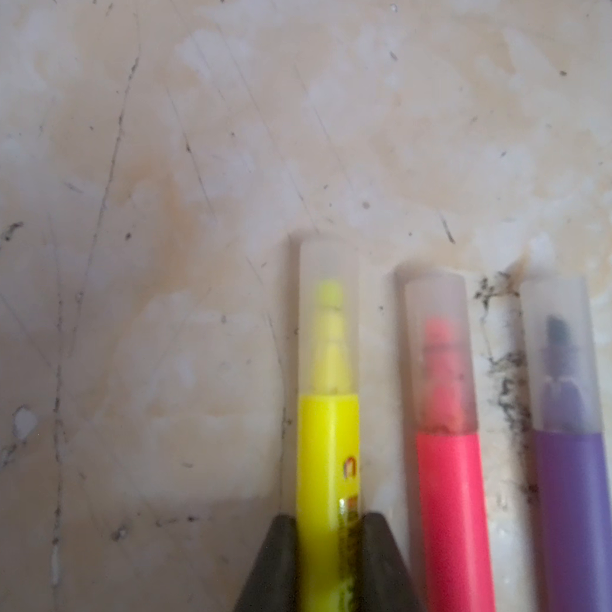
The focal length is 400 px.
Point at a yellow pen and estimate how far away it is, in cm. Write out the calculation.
Position in the image: (325, 453)
Edge pixels: (298, 452), (359, 452)
Size in the image = 359 - 298 = 61 px
Physical size ≈ 1.4 cm
Depth = focal length × physical size / size in the image = 400 × 1.4 / 61 = 9.2 cm
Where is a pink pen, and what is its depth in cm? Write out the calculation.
Position in the image: (450, 470)
Edge pixels: (418, 475), (480, 469)
Size in the image = √((480 - 418)² + (475 - 469)²) = 62 px
Physical size ≈ 1.4 cm
Depth = focal length × physical size / size in the image = 400 × 1.4 / 62 = 9.0 cm
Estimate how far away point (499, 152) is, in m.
0.114
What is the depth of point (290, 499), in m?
0.099
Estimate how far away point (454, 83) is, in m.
0.117
